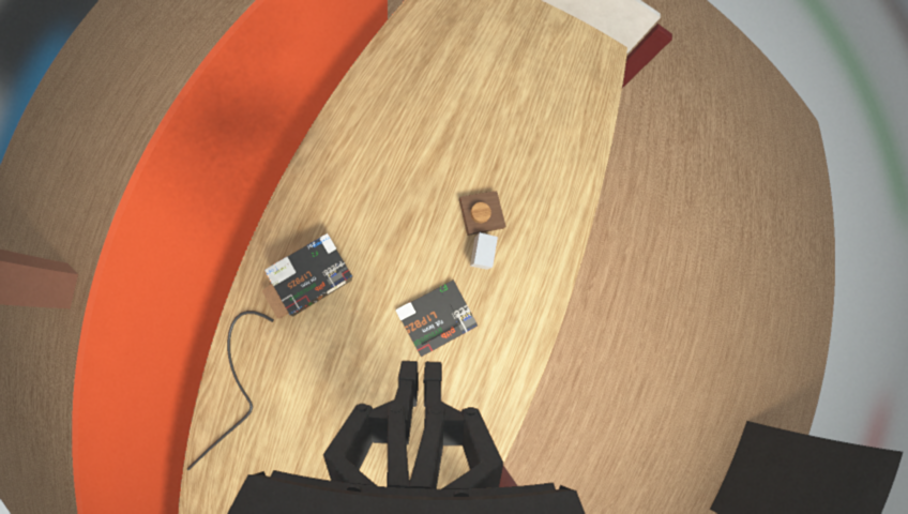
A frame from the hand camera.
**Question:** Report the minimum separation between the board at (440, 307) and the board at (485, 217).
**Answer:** 7.7 cm

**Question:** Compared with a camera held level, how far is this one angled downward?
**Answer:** 78°

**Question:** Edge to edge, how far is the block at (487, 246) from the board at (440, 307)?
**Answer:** 3.6 cm

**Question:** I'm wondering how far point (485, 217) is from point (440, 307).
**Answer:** 16.1 cm

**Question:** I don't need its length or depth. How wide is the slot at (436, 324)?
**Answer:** 3.5 cm

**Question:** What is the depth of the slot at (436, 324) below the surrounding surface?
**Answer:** 0.5 cm

